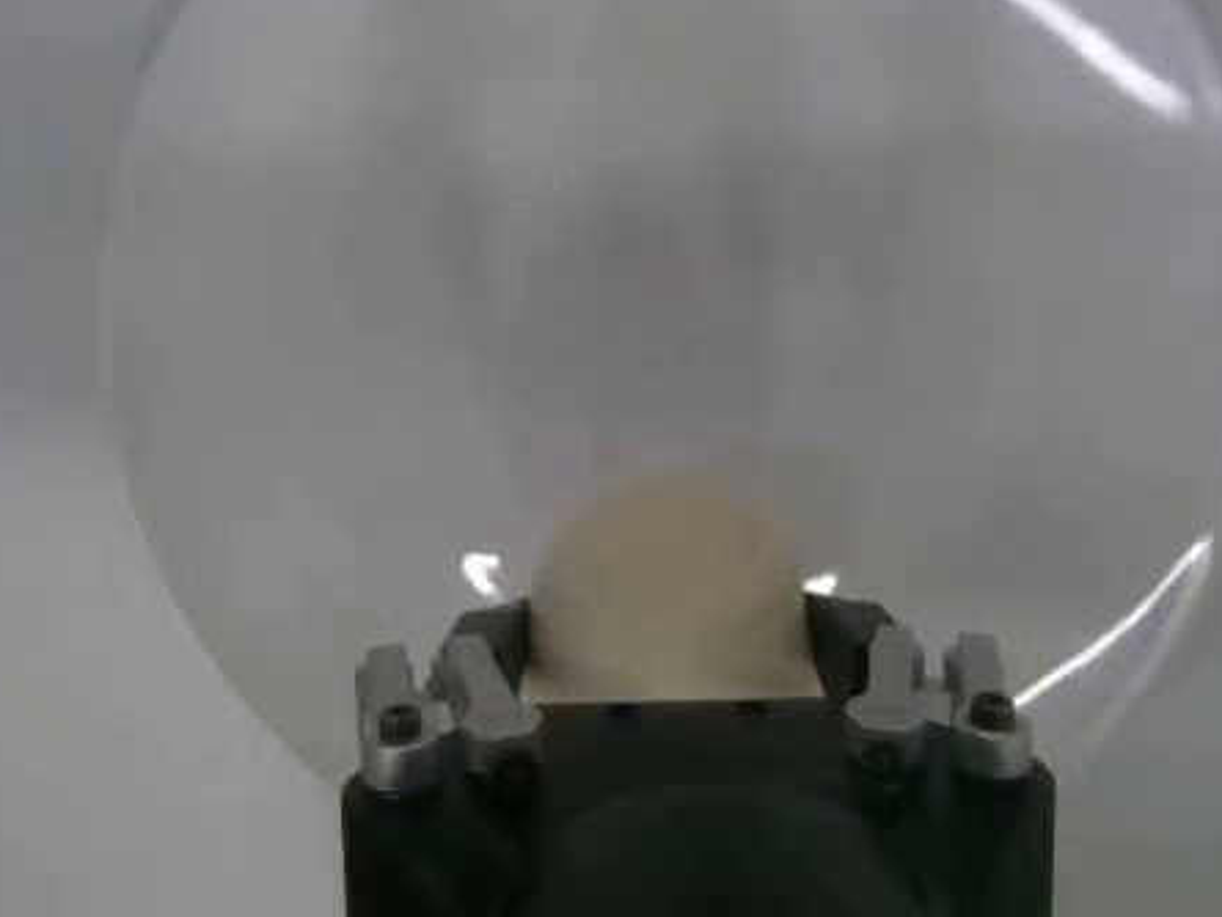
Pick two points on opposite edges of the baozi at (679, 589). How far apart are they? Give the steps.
Actual size ≈ 6.8 cm
Edge pixels: (532, 589), (802, 589)
Size in the image = 802 - 532 = 270 px
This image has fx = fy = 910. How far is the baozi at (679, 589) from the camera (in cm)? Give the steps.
Depth = focal length · actual size / size in the image = 910 · 6.8 / 270 = 22.9 cm
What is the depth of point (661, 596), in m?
0.228
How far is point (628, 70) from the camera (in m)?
0.262
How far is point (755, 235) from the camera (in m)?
0.266
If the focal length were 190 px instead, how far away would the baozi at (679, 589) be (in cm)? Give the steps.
Depth = focal length · actual size / size in the image = 190 · 6.8 / 270 = 4.8 cm
